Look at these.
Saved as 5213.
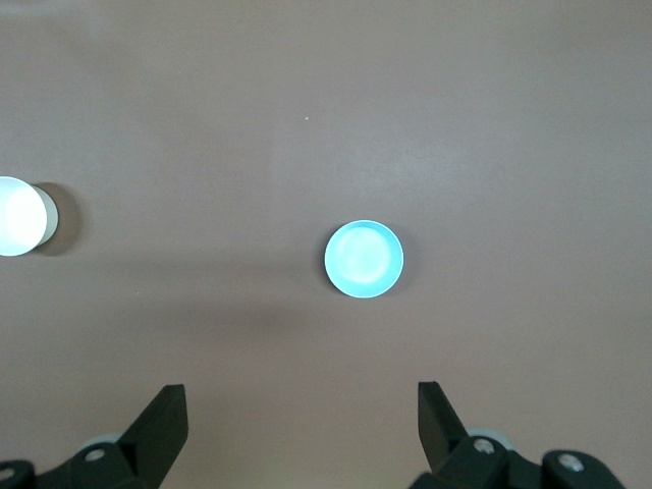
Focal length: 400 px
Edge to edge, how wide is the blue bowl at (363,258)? 12.4cm
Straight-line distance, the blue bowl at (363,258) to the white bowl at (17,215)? 55.0cm
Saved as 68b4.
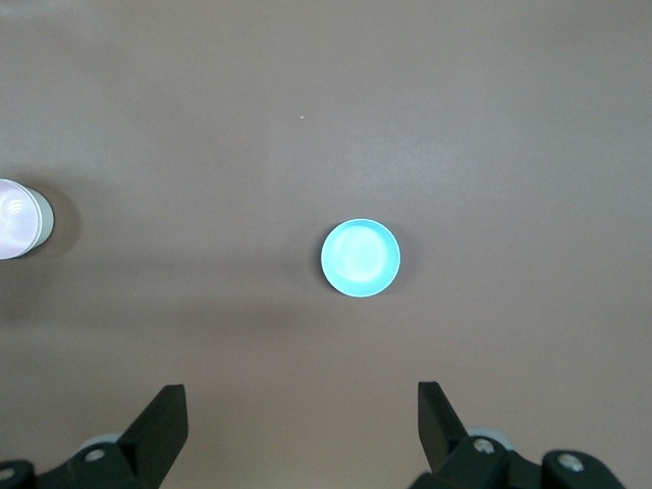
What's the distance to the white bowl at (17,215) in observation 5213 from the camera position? 61.4cm
